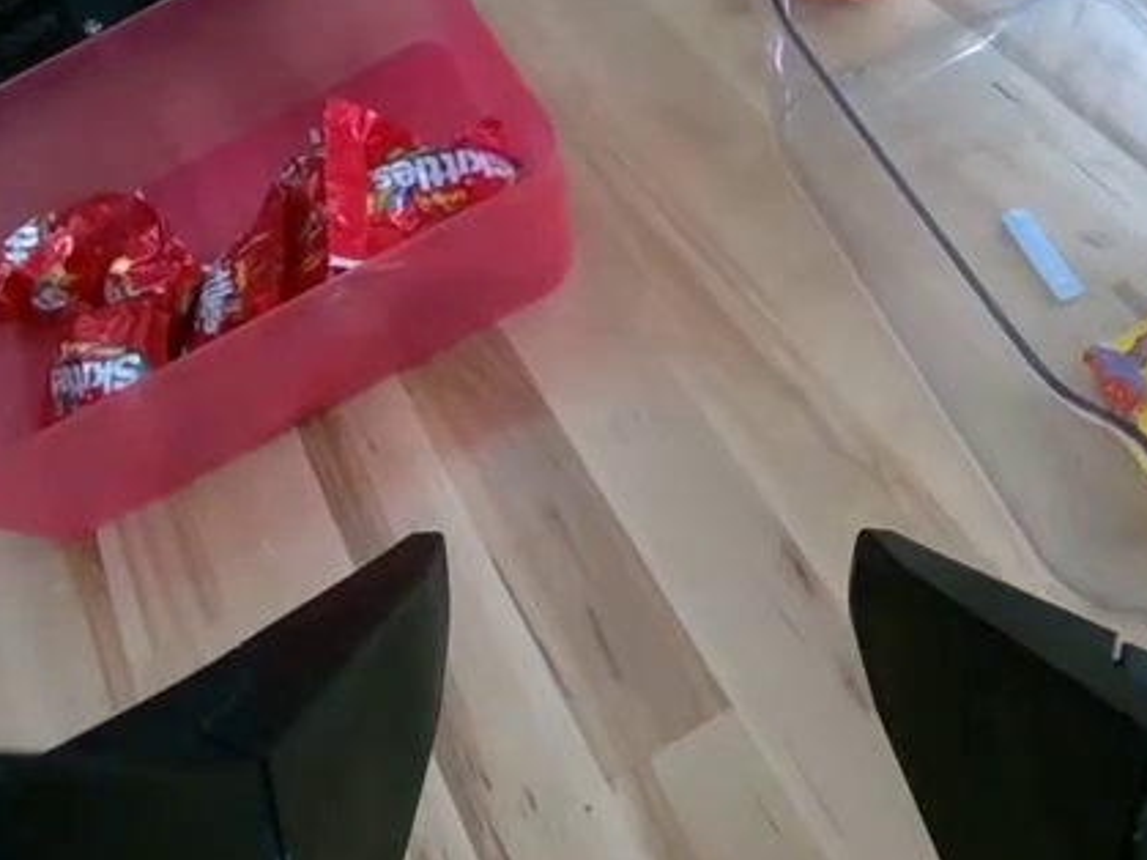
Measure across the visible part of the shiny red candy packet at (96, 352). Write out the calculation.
True size ≈ 5.3 cm
Opposite edges: (50, 374), (170, 319)
Size in the image = √((170 − 50)² + (374 − 319)²) = 132 px
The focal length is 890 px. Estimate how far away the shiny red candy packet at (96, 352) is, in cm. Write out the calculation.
Depth = focal length × true size / size in the image = 890 × 5.3 / 132 = 35.7 cm
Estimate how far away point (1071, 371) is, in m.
0.287
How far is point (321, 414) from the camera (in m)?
0.344
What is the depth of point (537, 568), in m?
0.297
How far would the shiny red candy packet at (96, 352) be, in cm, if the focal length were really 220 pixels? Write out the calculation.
Depth = focal length × true size / size in the image = 220 × 5.3 / 132 = 8.8 cm
